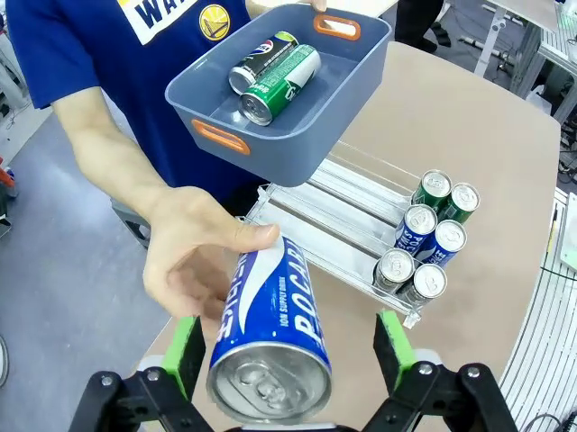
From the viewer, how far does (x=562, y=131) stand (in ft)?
4.751

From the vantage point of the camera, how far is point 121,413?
0.082 meters

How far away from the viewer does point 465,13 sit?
95.77 inches

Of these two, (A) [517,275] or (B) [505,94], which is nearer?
(A) [517,275]

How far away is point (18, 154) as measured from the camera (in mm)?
2150

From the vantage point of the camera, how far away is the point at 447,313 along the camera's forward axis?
531 millimetres

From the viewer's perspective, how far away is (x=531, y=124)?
69.9cm

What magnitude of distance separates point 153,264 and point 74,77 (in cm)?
31.8

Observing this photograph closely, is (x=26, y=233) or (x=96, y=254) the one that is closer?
(x=96, y=254)

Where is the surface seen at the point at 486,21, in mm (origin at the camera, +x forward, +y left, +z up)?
(2373, -1961, 1970)

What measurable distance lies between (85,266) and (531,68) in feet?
8.854

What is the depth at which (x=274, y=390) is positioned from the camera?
138 millimetres

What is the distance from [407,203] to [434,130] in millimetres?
224

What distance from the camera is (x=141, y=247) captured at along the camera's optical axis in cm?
163.8

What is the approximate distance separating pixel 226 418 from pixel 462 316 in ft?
1.516

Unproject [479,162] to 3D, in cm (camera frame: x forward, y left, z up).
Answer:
(65.8, -44.0, 13.1)

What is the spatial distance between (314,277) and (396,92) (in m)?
0.526

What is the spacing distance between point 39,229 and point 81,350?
953 millimetres

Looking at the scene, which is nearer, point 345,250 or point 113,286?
point 345,250

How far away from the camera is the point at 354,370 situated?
50.9cm

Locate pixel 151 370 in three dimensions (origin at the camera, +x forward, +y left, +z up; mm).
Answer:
(96, 47, -52)

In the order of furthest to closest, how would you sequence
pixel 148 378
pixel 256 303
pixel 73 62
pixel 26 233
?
pixel 26 233 → pixel 73 62 → pixel 256 303 → pixel 148 378

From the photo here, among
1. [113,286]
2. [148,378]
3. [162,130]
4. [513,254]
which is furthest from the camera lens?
[113,286]
